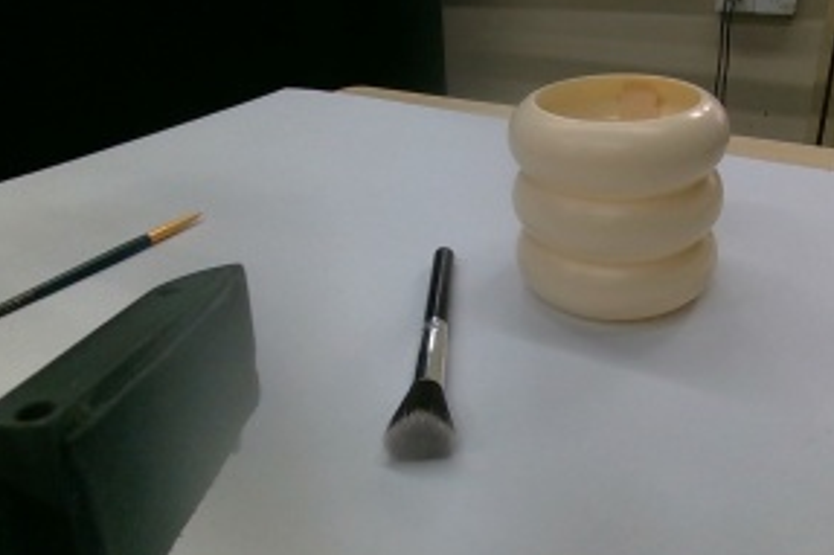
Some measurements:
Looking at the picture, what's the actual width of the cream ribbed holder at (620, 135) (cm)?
9.7 centimetres

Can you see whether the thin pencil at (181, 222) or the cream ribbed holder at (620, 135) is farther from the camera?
the thin pencil

